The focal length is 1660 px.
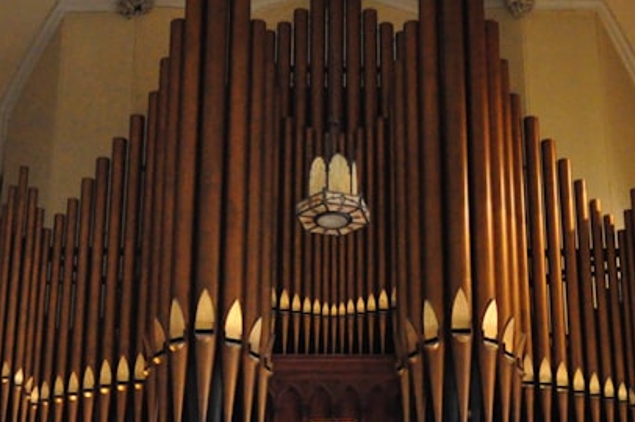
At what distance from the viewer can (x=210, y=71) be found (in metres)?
16.2

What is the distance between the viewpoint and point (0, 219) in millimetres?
17996

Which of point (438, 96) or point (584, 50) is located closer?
point (438, 96)

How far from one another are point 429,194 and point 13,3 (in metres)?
6.20

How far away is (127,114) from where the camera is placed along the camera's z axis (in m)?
19.0

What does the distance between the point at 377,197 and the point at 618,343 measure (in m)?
2.80

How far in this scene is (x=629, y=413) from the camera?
15.1 meters

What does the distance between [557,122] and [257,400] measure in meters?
6.06

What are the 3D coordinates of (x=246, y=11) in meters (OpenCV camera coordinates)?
(-0.71, -1.98, 16.66)

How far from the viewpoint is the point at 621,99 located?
19.2 meters

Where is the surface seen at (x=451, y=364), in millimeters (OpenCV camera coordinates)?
(1182, 1361, 14562)

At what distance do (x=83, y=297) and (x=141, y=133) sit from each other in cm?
196

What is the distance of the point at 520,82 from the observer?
19150mm

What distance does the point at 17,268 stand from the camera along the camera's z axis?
15.9 meters

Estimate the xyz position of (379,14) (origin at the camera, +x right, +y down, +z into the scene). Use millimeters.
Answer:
(743, -2347, 20021)

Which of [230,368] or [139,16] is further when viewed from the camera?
[139,16]

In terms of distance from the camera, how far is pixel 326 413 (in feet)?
50.9

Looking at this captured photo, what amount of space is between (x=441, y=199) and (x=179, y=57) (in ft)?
9.79

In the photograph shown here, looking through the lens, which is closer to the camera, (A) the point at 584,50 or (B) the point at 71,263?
(B) the point at 71,263

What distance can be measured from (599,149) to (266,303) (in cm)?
540

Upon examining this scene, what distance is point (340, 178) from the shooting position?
44.0 ft
